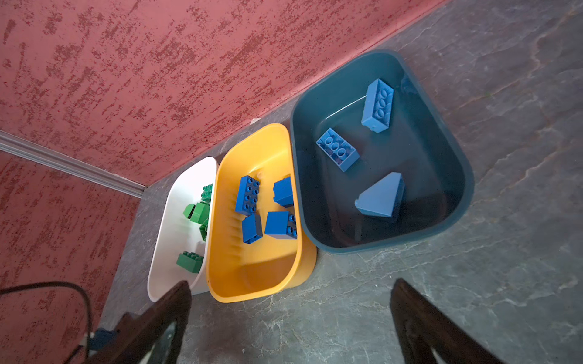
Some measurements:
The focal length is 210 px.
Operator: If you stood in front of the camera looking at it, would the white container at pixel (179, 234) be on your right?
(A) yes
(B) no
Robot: (A) yes
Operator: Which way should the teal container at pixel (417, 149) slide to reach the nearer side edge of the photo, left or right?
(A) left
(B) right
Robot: (B) right
